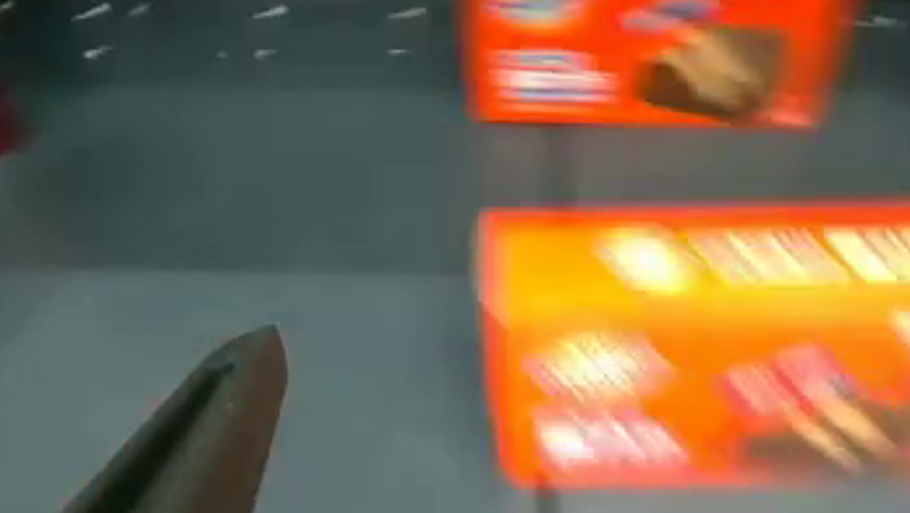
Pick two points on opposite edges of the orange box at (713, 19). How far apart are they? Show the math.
Physical span ~ 20.2 cm
Opposite edges: (466, 19), (853, 19)
Span in the image = 853 - 466 = 387 px
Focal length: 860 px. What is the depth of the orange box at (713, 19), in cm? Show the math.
Distance from the camera = focal length * physical span / span in the image = 860 * 20.2 / 387 = 44.9 cm
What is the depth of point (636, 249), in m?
0.281
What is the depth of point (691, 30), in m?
0.446
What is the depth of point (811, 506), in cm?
32.6
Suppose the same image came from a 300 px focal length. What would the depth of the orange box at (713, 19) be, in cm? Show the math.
Distance from the camera = focal length * physical span / span in the image = 300 * 20.2 / 387 = 15.7 cm
